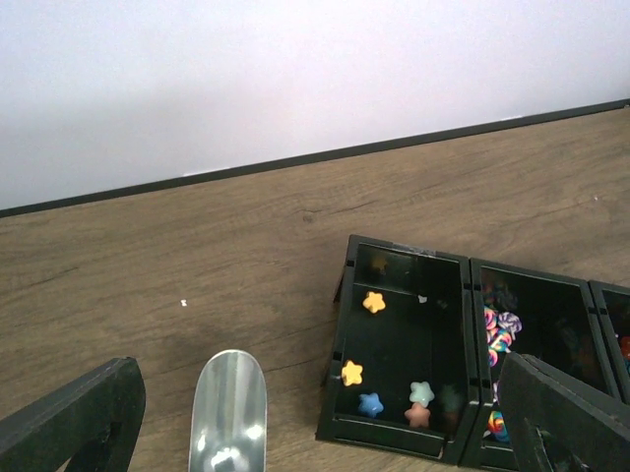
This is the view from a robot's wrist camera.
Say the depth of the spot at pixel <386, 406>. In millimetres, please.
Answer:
Approximately 362mm
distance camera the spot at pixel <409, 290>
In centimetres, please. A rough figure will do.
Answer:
Approximately 43cm
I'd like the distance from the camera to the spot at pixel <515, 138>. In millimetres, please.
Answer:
Approximately 628mm
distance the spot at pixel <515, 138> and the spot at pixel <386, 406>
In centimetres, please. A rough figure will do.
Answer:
Approximately 49cm
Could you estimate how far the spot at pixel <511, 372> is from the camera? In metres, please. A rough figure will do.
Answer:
Approximately 0.09m
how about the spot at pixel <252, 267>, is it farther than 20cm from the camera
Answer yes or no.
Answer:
Yes
